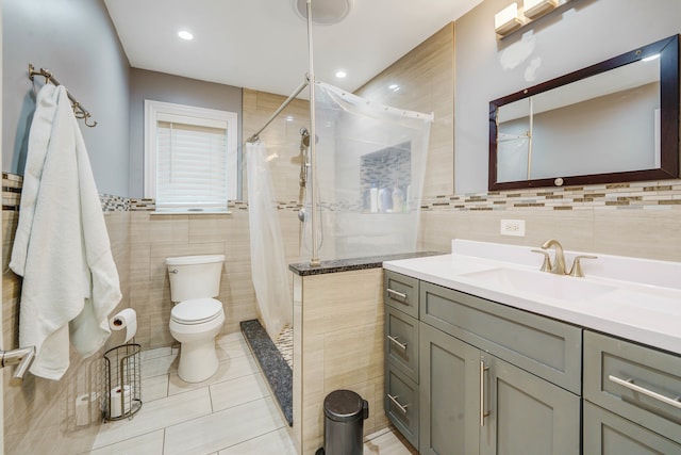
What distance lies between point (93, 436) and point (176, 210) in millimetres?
1662

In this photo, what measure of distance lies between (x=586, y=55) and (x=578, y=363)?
1336mm

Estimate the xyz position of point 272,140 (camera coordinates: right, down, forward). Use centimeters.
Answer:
(-62, -80, 260)

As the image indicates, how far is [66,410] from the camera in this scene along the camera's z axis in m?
1.19

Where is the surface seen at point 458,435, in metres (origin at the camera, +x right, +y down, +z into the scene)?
(0.47, 0.83, 1.14)

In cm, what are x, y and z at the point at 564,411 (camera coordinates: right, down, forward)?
(64, 53, 81)

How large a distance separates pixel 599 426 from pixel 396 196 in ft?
4.84

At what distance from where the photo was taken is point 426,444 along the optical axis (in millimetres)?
1290

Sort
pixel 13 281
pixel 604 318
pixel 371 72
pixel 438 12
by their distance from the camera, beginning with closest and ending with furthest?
pixel 604 318 → pixel 13 281 → pixel 438 12 → pixel 371 72

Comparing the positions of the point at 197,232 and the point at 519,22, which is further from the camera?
the point at 197,232

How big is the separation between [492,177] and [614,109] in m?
0.56

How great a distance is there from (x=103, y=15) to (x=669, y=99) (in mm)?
2821

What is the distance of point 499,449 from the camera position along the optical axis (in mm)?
992

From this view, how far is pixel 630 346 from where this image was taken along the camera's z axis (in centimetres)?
70

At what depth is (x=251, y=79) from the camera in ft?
8.54

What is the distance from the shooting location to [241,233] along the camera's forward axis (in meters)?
2.77

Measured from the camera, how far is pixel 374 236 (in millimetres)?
1884

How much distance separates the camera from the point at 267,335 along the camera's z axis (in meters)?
2.51

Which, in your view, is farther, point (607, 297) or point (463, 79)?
point (463, 79)

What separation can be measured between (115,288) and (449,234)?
5.90 feet

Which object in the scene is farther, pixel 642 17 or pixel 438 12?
pixel 438 12

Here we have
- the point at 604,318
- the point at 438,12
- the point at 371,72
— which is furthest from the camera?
the point at 371,72

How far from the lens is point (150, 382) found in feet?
6.69
